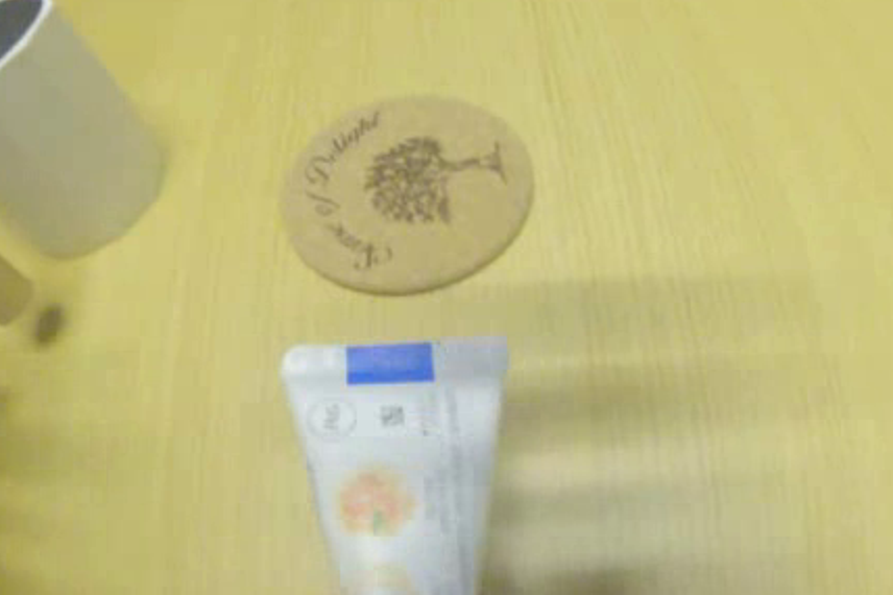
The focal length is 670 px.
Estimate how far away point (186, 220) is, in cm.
25.7
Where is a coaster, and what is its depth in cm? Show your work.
Pixel: (412, 186)
Opposite edges: (284, 195), (531, 195)
Size in pixels = 531 - 284 = 247 px
Actual size ≈ 9.2 cm
Depth = focal length × actual size / size in pixels = 670 × 9.2 / 247 = 25.0 cm
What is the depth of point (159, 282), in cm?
24.6
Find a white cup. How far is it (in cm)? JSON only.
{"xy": [13, 113], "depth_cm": 18.2}
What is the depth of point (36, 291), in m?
0.26
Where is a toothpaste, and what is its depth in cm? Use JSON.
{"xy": [393, 406], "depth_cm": 11.0}
